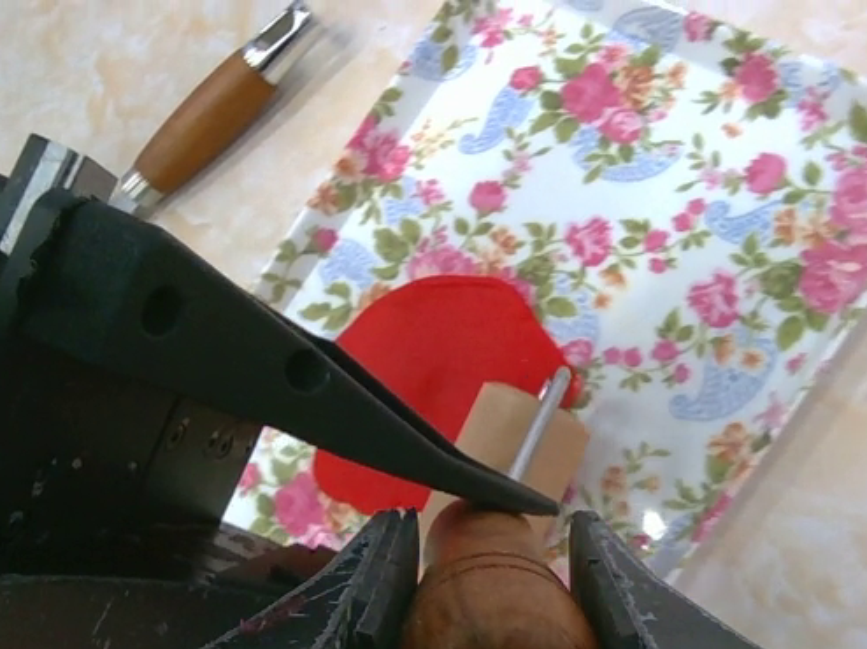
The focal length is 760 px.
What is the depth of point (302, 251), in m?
0.331
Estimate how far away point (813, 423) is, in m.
0.251
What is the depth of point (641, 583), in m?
0.105
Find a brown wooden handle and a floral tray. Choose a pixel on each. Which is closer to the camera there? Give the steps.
Brown wooden handle: pixel (216, 113), depth ≈ 34.9 cm
Floral tray: pixel (604, 153), depth ≈ 29.5 cm
Comparison: 29.5 < 34.9
Answer: floral tray
